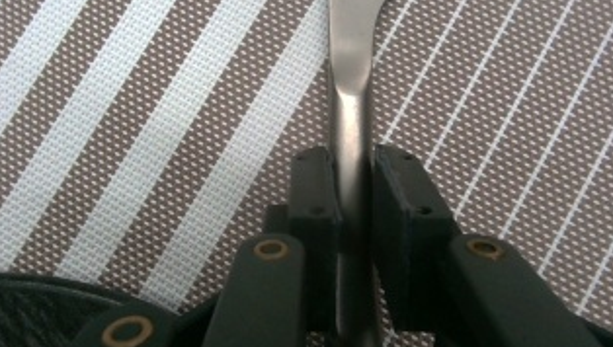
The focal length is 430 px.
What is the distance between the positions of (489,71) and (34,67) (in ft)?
0.412

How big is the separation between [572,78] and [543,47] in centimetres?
1.1

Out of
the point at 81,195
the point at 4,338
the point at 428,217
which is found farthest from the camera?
the point at 81,195

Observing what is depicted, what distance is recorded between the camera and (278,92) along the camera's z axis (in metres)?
0.114

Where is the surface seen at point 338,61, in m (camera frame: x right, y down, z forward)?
(0.007, -0.025, 0.092)

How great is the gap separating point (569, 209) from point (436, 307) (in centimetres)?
5.6

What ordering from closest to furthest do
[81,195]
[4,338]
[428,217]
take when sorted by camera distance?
1. [428,217]
2. [4,338]
3. [81,195]

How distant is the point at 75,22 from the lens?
0.390 ft

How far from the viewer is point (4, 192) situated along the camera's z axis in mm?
116

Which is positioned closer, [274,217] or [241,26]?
[274,217]

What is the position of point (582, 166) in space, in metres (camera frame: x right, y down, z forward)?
(0.072, -0.002, 0.108)

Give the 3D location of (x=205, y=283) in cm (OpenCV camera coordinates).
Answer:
(-2.6, 2.8, 11.1)

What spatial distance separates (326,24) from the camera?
0.363 ft

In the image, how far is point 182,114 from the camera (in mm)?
115

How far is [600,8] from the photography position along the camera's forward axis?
11.1 cm

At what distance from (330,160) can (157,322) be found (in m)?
0.046

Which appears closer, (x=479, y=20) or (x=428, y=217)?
(x=428, y=217)

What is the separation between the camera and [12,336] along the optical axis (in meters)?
0.093

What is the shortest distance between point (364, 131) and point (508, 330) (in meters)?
0.049

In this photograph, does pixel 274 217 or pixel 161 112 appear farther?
pixel 161 112

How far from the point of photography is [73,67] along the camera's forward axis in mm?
118

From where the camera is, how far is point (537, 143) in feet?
0.359
